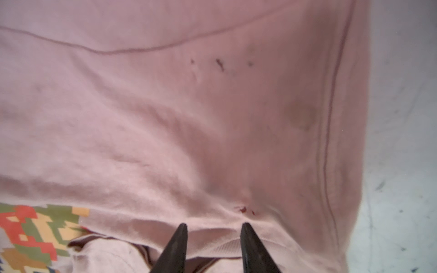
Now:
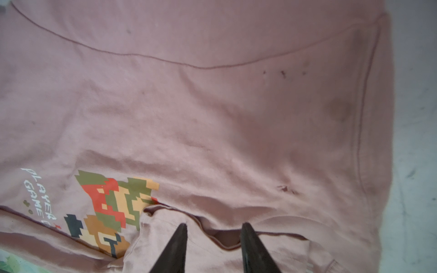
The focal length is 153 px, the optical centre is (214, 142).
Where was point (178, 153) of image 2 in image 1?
[105, 171]
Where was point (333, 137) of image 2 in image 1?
[296, 148]
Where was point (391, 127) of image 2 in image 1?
[362, 137]
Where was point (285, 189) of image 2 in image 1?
[244, 209]
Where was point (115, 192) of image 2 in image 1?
[34, 220]
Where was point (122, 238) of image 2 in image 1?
[56, 271]
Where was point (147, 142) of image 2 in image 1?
[60, 158]
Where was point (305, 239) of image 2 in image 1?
hidden
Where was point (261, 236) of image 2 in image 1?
[220, 261]
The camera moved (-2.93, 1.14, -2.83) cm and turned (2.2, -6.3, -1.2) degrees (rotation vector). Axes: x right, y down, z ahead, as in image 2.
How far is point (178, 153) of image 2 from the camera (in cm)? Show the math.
Match in image 1: (105, 171)
Lens distortion: small
With the camera's turn undone = (105, 171) rotated by (-2.2, 6.3, 1.2) degrees = (127, 173)
Disparity in x = 127 − 178 = -51 px
Pixels from centre = 127 − 214 = -87 px
Depth = (focal length × move right − pixels from centre × move ahead) / disparity = (153 × (-2.93) − (-87) × (-2.83)) / (-51) = (-448.29 − 246.21) / (-51) = -694.5 / (-51) = 13.6 cm
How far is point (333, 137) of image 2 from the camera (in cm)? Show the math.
Match in image 1: (296, 148)
Lens distortion: small
With the camera's turn undone = (296, 148) rotated by (-2.2, 6.3, 1.2) degrees = (319, 157)
Disparity in y = 157 − 137 = 20 px
Pixels from centre = 157 − 142 = 15 px
Depth = (focal length × move down − pixels from centre × move ahead) / disparity = (153 × 1.14 − 15 × (-2.83)) / 20 = (174.42 − (-42.45)) / 20 = 216.87 / 20 = 10.8 cm
